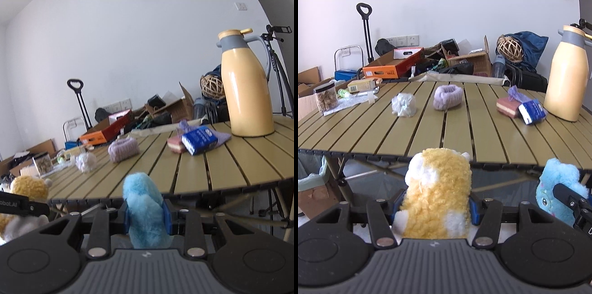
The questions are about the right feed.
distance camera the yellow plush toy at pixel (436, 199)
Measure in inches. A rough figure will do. 4 inches
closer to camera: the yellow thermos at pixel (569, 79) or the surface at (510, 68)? the yellow thermos at pixel (569, 79)
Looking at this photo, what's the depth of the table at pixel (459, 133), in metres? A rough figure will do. 0.36 metres
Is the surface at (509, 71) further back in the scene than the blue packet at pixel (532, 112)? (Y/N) Y
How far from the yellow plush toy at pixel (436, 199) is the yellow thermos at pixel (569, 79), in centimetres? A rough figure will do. 54 centimetres
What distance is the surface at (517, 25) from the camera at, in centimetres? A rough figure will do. 96 centimetres
